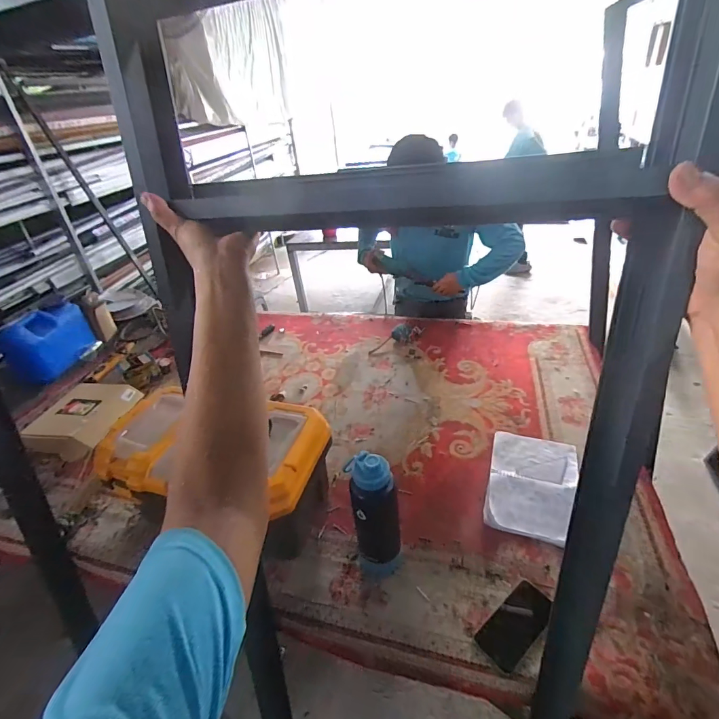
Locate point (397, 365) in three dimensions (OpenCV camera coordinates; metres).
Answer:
(0.137, 0.019, 1.431)

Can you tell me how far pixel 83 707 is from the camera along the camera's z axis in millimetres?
203

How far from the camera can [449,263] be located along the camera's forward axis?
1567 mm

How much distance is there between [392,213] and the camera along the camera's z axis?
1368 mm

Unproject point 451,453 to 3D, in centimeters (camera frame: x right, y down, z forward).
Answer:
(25.2, 25.7, 109.7)

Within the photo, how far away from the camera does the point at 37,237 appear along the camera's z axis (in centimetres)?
207.6

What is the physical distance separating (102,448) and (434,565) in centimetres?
80.2

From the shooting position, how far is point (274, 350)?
1622mm

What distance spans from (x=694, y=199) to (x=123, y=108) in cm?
53.1

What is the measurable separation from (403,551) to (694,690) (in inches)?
19.99

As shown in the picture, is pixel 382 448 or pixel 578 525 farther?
pixel 382 448

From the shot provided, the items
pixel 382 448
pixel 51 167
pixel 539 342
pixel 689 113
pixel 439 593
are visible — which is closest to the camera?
pixel 689 113

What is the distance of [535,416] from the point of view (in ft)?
3.82

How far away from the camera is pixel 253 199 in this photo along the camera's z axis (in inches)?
23.58

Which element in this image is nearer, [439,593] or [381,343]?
[439,593]

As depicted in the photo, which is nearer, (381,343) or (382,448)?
(382,448)

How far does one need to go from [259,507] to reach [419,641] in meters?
0.59

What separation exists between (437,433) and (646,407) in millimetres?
812

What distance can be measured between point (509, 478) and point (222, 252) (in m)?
0.88

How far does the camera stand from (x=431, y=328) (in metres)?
1.56

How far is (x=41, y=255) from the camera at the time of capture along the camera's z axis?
2.16m

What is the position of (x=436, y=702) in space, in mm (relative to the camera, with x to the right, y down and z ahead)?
(241, 1081, 1279)

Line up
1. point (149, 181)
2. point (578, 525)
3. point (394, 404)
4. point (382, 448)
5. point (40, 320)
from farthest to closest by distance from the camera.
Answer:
point (40, 320)
point (394, 404)
point (382, 448)
point (578, 525)
point (149, 181)
